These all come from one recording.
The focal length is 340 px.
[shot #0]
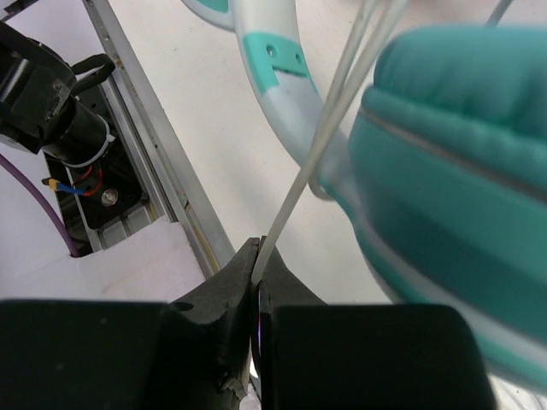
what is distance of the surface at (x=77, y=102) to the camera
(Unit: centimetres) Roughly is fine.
Estimated at 33 centimetres.
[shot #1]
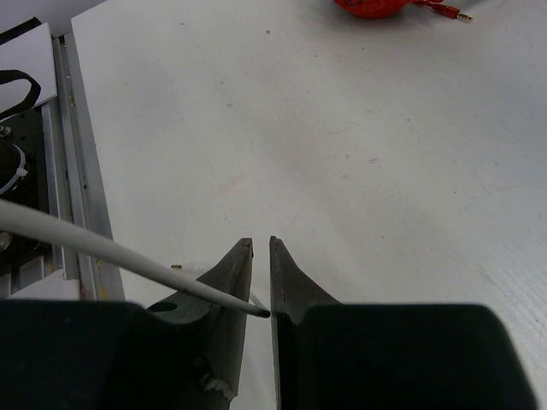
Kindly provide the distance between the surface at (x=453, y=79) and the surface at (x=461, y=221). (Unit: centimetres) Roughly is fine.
Roughly 13 centimetres in a straight line.
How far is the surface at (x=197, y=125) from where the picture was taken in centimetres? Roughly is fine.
That's 31 centimetres.
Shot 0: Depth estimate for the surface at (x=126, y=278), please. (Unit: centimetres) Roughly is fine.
About 33 centimetres.
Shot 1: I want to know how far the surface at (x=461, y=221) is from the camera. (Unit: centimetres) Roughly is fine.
21 centimetres or so.
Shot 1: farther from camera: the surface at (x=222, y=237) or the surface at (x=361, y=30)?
The surface at (x=361, y=30) lies farther out.
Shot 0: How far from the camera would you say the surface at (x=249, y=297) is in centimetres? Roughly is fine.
I'd say 9 centimetres.
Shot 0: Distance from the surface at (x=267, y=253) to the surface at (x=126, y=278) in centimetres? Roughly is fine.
The distance is about 26 centimetres.
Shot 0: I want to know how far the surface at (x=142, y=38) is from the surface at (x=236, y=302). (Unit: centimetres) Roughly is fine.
About 45 centimetres, straight-line.
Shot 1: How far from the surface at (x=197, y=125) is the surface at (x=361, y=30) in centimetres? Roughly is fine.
Looks like 18 centimetres.
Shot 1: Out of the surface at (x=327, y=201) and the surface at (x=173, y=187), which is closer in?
Closer: the surface at (x=327, y=201)
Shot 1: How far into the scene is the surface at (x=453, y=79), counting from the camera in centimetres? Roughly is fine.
Close to 26 centimetres.
